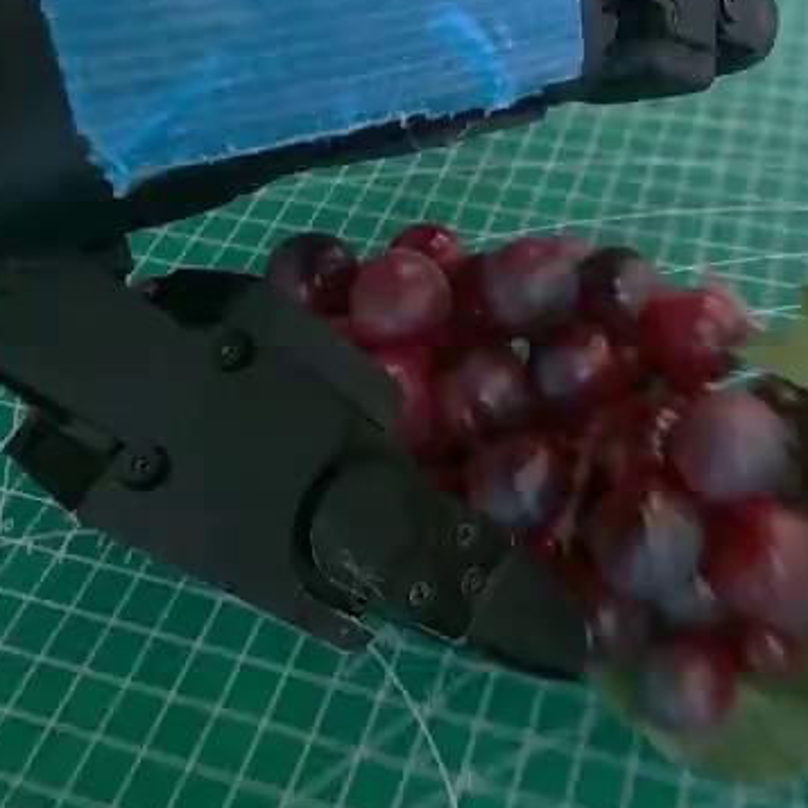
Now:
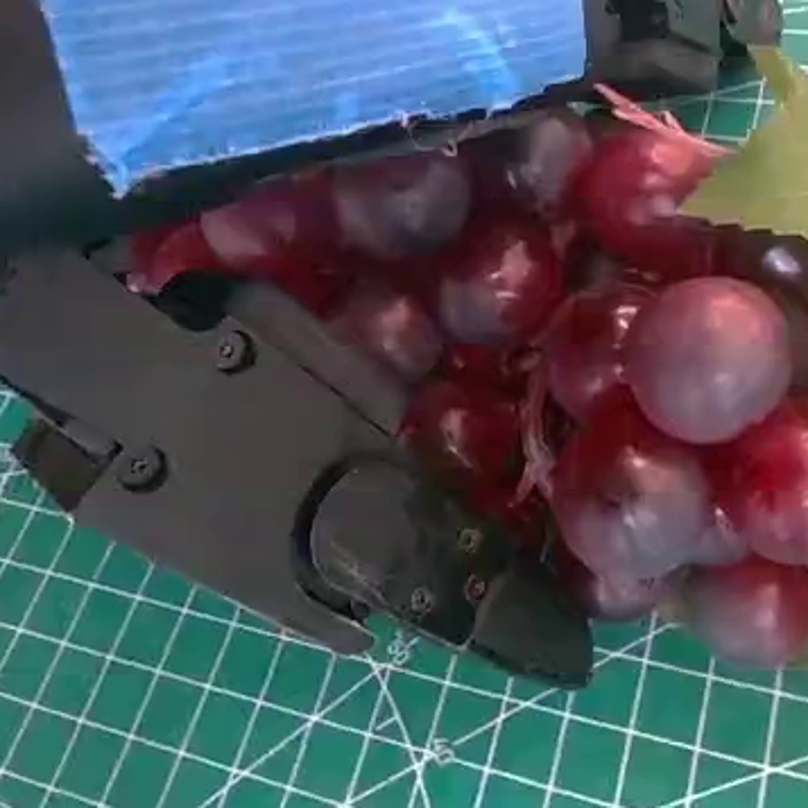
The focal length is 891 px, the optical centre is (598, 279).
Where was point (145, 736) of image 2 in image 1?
[155, 753]
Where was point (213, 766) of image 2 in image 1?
[217, 783]
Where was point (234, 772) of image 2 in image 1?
[235, 792]
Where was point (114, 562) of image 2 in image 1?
[132, 601]
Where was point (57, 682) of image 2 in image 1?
[73, 704]
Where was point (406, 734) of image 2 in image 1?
[394, 765]
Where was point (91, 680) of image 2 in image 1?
[106, 703]
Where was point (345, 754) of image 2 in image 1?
[338, 780]
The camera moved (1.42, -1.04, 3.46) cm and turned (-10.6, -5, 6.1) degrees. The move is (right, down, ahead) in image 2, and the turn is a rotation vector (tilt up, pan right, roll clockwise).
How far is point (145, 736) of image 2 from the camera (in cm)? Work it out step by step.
In image 1: (155, 753)
Lens distortion: small
Without the rotation = (155, 753) rotated by (10.6, 5, -6.1) degrees = (316, 581)
Disparity in x = 316 - 145 = 171 px
Pixels from centre = 316 - 598 = -282 px
Depth = (focal length · move right - pixels from centre · move ahead) / disparity = (891 · 1.42 - (-282) · 3.46) / 171 = (1265.22 - (-975.72)) / 171 = 2240.94 / 171 = 13.1 cm
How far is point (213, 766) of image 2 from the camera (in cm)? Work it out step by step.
In image 1: (217, 783)
Lens distortion: small
Without the rotation = (217, 783) rotated by (10.6, 5, -6.1) degrees = (373, 602)
Disparity in y = 602 - 766 = -164 px
Pixels from centre = 602 - 279 = 323 px
Depth = (focal length · move down - pixels from centre · move ahead) / disparity = (891 · (-1.04) - 323 · 3.46) / (-164) = (-926.64 - 1117.58) / (-164) = -2044.22 / (-164) = 12.5 cm
